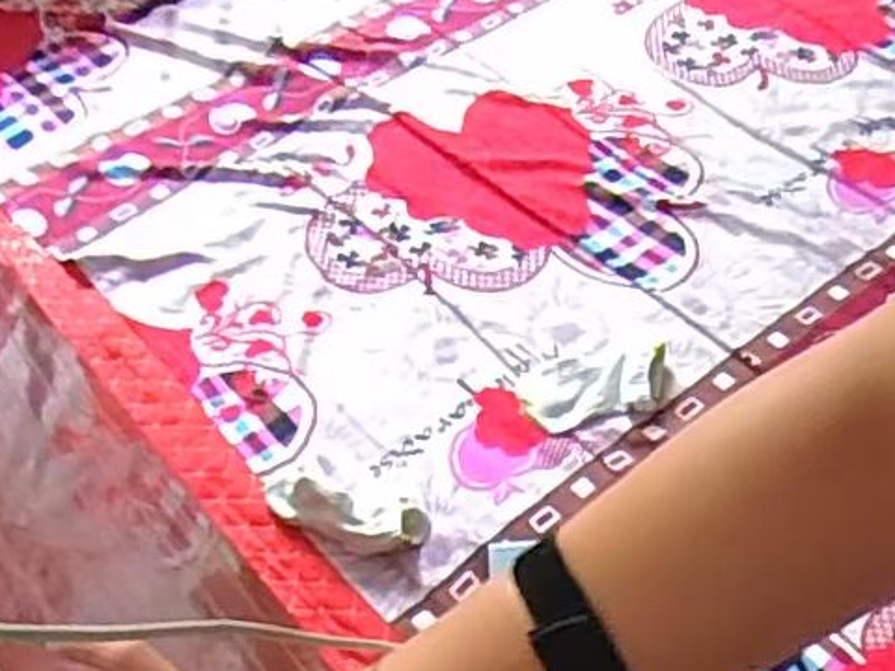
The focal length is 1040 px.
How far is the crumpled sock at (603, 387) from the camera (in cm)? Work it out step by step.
Opposite edges: (521, 403), (670, 369)
Real span ≈ 15.4 cm
Apparent span = √((670 - 521)² + (403 - 369)²) = 153 px
Distance from the camera = focal length × real span / apparent span = 1040 × 15.4 / 153 = 104.7 cm
